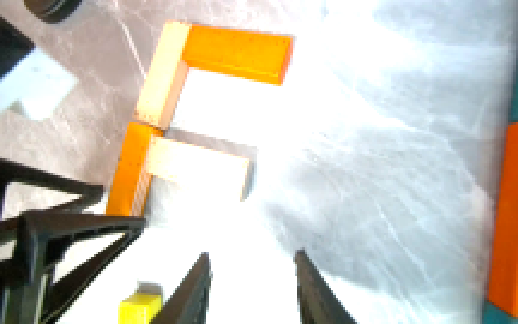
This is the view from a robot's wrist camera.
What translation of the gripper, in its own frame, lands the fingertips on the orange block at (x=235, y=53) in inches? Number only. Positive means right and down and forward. (-0.6, -3.7, 3.8)
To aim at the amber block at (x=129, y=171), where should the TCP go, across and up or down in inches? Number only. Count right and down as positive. (-4.3, -0.3)
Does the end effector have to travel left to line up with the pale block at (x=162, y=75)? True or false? true
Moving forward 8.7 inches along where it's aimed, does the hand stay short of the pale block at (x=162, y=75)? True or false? false
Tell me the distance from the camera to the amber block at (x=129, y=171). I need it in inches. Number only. 6.1
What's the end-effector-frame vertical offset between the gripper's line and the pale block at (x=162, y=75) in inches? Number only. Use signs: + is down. -3.0
